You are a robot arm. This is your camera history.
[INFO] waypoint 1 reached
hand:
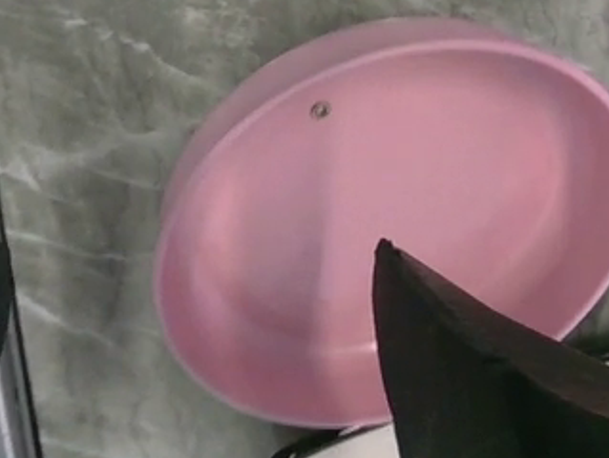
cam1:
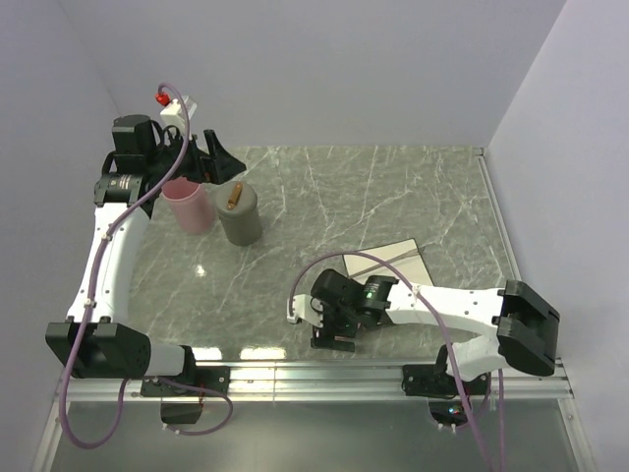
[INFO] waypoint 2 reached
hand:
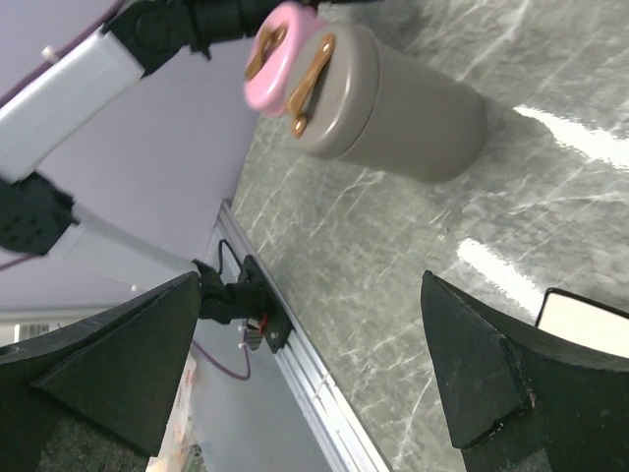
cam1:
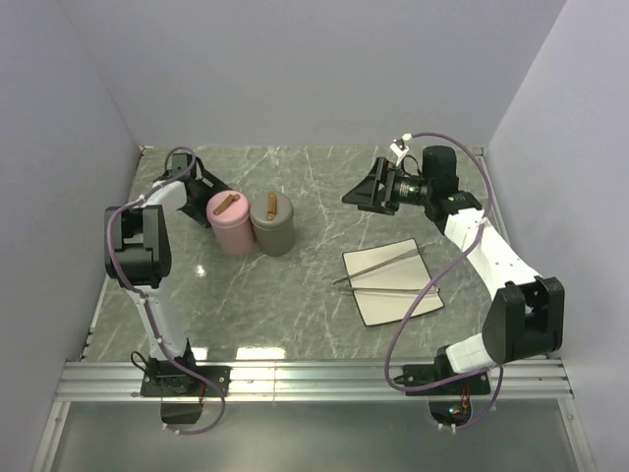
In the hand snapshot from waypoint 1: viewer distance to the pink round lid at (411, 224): 7.8 inches.
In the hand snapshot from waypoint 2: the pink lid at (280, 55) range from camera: 13.8 inches.
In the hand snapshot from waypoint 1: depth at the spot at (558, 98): 6.6 inches.
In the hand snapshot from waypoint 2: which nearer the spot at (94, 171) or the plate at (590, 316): The plate at (590, 316).
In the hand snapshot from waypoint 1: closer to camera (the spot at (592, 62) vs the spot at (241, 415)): The spot at (592, 62).
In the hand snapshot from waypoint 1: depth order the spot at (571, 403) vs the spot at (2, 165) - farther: The spot at (2, 165).
